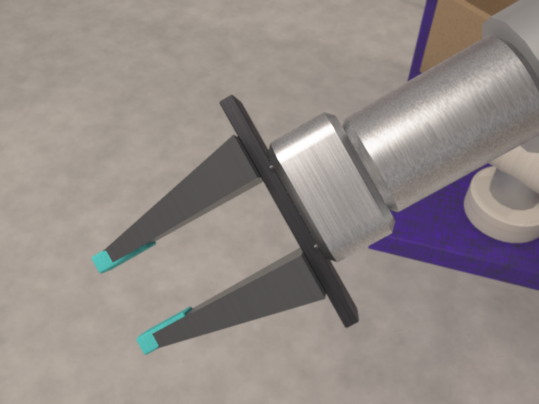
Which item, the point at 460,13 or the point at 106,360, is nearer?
the point at 460,13

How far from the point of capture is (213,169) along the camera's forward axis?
0.739 ft

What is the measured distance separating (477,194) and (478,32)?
0.224m

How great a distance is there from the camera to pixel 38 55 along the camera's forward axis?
6.443ft

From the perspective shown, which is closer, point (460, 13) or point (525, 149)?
point (525, 149)

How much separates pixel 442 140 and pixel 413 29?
206.8cm

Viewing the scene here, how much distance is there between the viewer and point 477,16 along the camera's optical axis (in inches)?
29.45

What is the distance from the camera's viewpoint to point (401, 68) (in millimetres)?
1991

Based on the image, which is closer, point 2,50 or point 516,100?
point 516,100

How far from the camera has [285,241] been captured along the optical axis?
1490 millimetres

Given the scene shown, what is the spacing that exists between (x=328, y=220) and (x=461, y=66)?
2.84 inches

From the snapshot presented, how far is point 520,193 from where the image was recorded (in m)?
0.630

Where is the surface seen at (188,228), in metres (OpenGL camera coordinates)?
(-0.198, -0.065, -1.508)

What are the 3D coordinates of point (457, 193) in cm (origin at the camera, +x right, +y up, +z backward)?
(21.6, 1.0, -71.0)

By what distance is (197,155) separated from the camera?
66.27 inches

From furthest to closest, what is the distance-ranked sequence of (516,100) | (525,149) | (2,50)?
(2,50), (525,149), (516,100)

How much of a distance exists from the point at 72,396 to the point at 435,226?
85.7 centimetres

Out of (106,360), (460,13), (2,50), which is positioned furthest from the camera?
(2,50)

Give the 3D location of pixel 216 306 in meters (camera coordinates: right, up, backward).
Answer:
(-0.020, -0.039, -0.232)

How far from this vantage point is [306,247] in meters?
0.230

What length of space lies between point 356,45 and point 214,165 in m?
1.939

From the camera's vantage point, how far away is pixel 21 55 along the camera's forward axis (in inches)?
77.31

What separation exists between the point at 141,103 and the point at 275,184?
1661 millimetres
